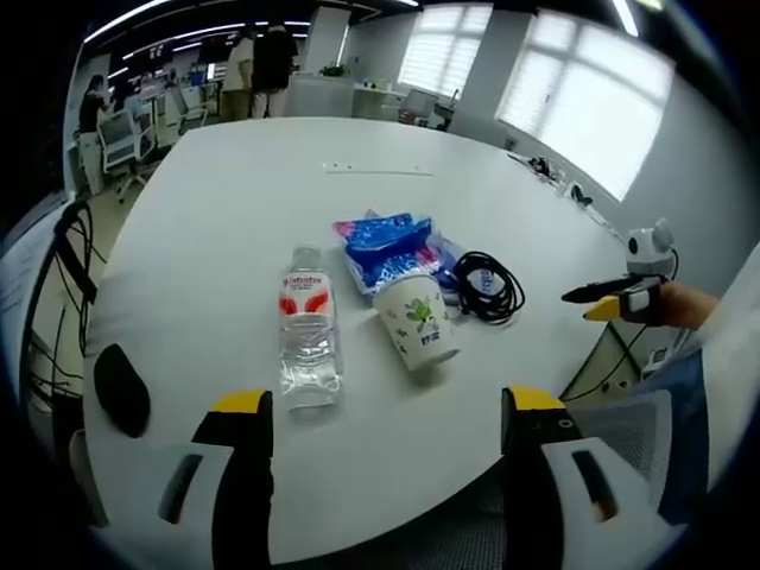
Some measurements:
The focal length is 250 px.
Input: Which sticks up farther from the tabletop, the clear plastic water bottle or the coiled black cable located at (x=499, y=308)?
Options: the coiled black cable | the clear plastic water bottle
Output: the clear plastic water bottle
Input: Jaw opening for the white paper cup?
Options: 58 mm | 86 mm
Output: 58 mm
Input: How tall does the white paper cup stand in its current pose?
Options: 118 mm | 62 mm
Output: 62 mm
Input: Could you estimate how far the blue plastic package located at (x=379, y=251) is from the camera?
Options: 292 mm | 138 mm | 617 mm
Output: 292 mm
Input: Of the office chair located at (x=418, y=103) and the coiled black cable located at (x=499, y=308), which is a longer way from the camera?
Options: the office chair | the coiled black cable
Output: the office chair
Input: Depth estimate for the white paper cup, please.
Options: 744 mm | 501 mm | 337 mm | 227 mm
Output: 227 mm
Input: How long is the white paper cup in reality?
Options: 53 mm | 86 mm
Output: 86 mm
